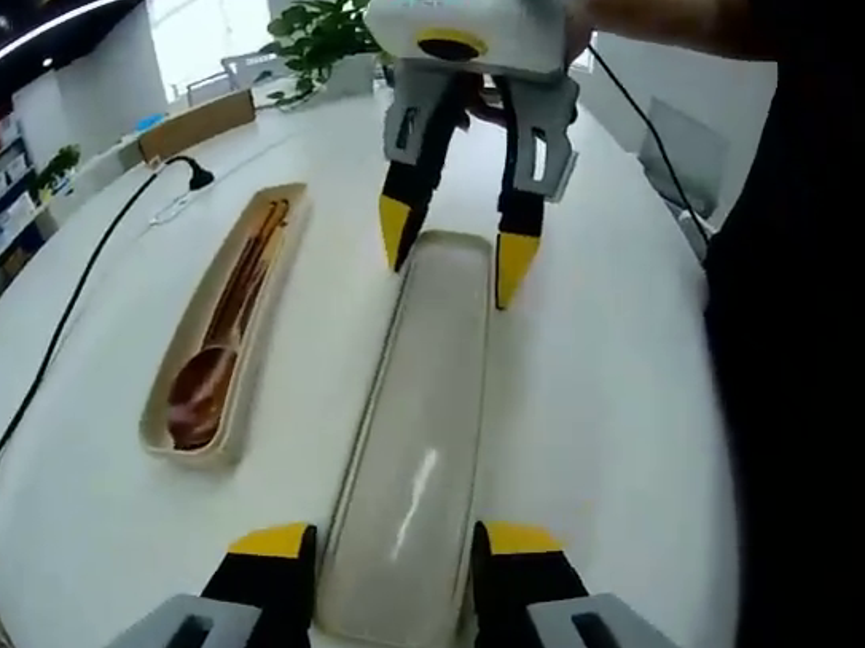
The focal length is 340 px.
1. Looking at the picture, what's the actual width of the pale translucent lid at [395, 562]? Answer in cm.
~4.8 cm
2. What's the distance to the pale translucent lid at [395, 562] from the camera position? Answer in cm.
~10.6 cm
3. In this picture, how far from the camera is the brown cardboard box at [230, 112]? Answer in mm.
~538 mm
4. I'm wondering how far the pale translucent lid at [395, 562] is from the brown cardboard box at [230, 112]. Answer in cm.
~90.2 cm
